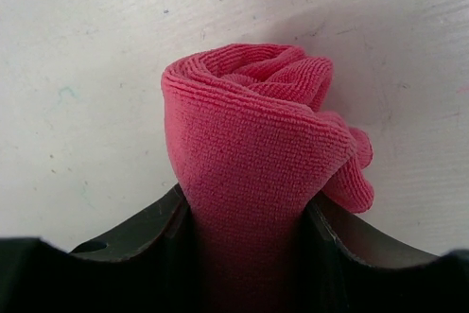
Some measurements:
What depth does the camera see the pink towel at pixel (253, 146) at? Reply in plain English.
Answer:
Roughly 10 cm.
